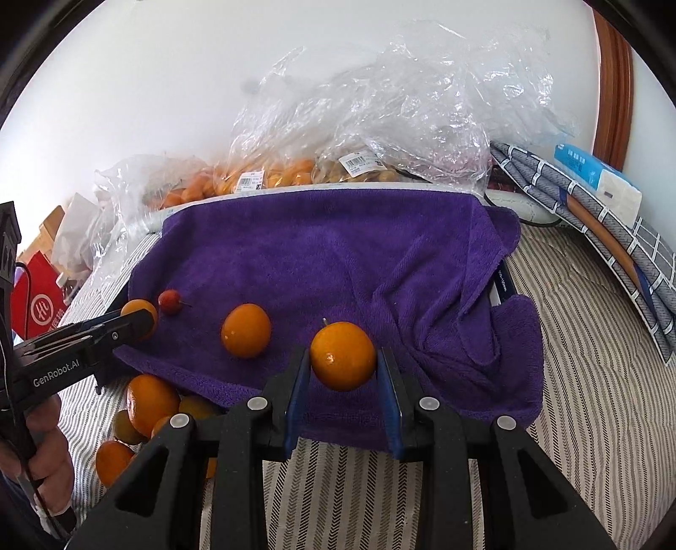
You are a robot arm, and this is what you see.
Comparing how far the purple towel and the smooth orange located at (247,329) are from the camera, the farther is the purple towel.
The large orange located at (341,350) is at a depth of eleven centimetres.
For the large orange located at (341,350), the width is three centimetres.
Measured point to point, the smooth orange located at (247,329) and the large orange located at (341,350) are seven centimetres apart.
